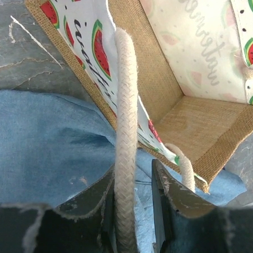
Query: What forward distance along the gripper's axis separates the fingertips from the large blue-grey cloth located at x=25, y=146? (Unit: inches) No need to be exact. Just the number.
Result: 3
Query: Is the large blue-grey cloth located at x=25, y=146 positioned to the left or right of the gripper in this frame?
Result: left
